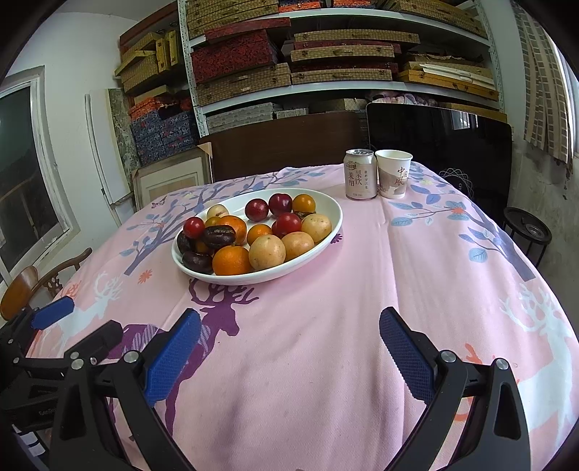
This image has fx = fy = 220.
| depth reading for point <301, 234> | 0.267 meters |
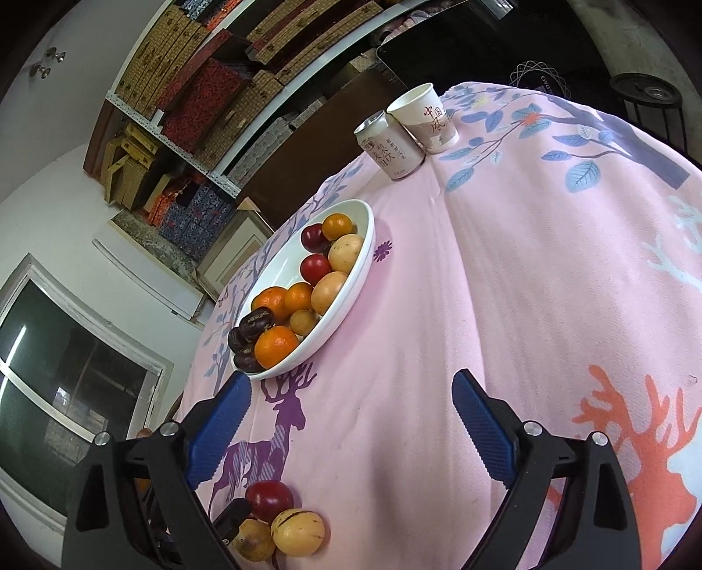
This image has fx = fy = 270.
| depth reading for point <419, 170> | 0.324 meters |
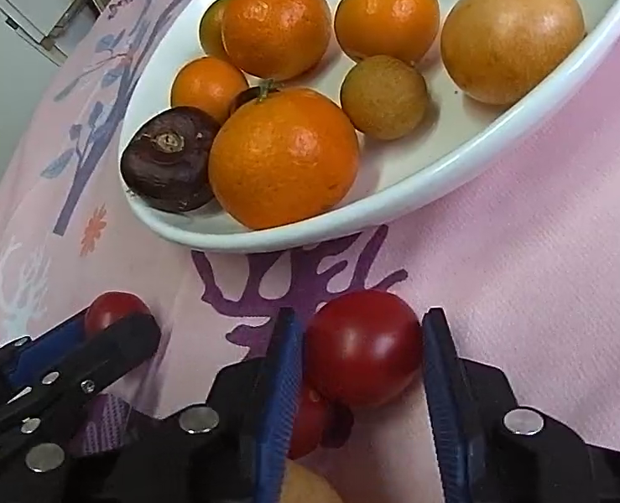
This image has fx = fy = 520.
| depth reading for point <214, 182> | 0.155 meters |
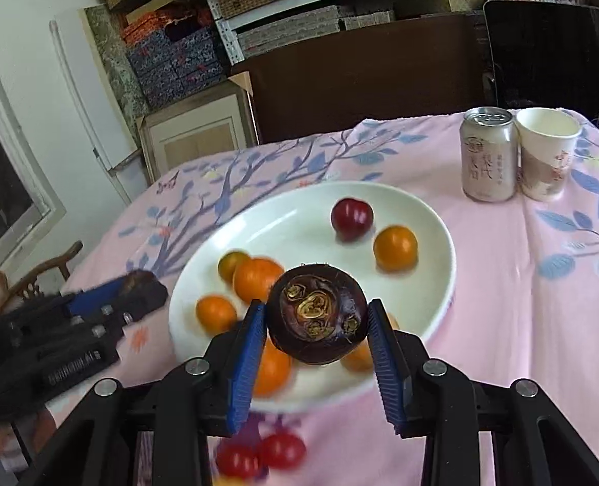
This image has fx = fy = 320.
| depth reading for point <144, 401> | 0.070 meters |
